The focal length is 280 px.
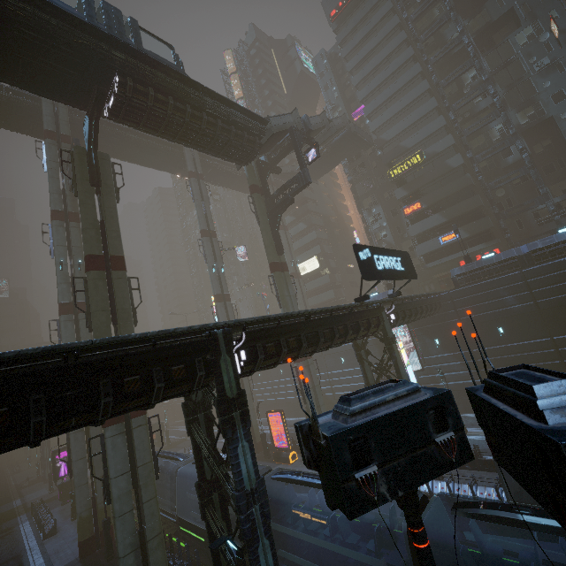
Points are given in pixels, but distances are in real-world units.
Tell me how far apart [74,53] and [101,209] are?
333 inches

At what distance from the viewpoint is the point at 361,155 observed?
156 feet

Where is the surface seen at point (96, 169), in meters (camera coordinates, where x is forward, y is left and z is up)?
(18.55, 12.20, 7.45)

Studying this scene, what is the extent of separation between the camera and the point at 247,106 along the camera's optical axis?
63719 mm

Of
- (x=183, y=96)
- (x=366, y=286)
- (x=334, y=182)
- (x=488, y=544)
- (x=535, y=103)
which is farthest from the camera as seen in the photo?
(x=334, y=182)

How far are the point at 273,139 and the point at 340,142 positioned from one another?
18.9m

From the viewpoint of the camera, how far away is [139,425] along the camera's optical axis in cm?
1627

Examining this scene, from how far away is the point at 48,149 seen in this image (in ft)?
90.8

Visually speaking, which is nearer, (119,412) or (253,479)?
(119,412)

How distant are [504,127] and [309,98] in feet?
149

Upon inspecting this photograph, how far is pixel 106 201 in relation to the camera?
19328mm

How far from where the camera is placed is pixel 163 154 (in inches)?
1596

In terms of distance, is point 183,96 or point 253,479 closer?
point 253,479

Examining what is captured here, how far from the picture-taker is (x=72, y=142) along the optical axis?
25625 millimetres

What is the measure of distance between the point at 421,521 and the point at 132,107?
23.9 m

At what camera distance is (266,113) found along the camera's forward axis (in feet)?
212

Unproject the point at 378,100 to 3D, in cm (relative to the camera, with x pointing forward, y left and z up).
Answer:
(4356, -1463, 2811)

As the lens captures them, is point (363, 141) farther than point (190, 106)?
Yes

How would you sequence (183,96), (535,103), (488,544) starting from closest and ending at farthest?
(488,544)
(183,96)
(535,103)

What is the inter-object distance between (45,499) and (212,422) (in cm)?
4314

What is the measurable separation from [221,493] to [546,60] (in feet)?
169

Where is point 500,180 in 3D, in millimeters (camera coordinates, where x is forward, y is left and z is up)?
(35875, -27635, 12949)

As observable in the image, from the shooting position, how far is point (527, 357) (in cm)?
2475
